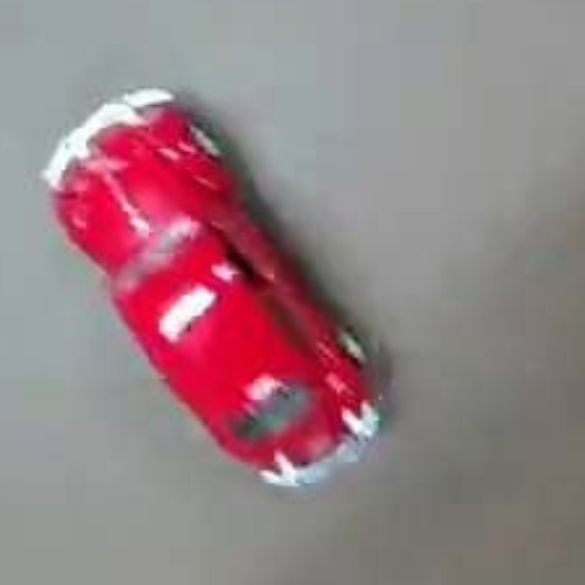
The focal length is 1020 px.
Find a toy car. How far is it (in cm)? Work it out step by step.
Pixel: (215, 299)
Endpoints: (88, 119), (333, 464)
Apparent size = sqrt((333 - 88)**2 + (464 - 119)**2) = 423 px
Real size ~ 11.4 cm
Distance from the camera = focal length * real size / apparent size = 1020 * 11.4 / 423 = 27.5 cm
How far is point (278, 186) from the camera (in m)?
0.283
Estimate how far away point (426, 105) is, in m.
0.276
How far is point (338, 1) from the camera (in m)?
0.272
